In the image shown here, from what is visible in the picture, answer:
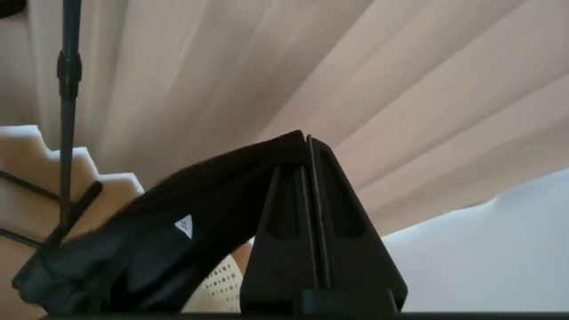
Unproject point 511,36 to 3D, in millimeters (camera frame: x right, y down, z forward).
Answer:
(376, -202, 466)

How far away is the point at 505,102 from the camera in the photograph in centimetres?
54.2

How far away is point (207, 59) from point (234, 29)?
0.110 metres

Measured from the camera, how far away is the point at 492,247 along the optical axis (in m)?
0.663

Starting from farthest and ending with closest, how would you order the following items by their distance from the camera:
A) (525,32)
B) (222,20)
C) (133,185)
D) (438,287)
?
(133,185), (438,287), (222,20), (525,32)

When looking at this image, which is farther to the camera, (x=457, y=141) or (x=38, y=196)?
(x=38, y=196)

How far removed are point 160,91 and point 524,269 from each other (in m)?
0.996

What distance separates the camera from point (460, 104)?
56.8cm

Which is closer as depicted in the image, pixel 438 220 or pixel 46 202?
pixel 438 220

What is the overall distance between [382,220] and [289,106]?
496 millimetres

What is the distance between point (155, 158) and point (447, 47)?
0.954 metres

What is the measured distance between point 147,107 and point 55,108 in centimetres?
32.1

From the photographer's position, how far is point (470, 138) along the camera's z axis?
614 mm

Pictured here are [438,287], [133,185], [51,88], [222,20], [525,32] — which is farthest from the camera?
[133,185]

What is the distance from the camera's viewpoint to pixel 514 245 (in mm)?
626

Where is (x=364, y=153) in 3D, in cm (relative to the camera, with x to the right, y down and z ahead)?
(21.0, -1.6, 73.5)

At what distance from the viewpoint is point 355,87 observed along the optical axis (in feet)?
2.002

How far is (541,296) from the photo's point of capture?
549 mm

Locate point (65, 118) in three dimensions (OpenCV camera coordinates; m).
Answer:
(-0.410, -0.077, 0.535)

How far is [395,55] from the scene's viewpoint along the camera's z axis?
0.536 meters

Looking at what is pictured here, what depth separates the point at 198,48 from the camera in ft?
2.230

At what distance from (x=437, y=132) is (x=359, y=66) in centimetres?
23.2
